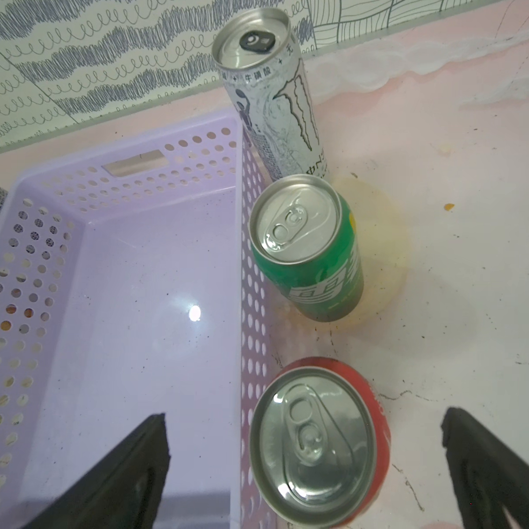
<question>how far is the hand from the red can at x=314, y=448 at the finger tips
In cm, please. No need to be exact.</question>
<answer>4 centimetres.</answer>
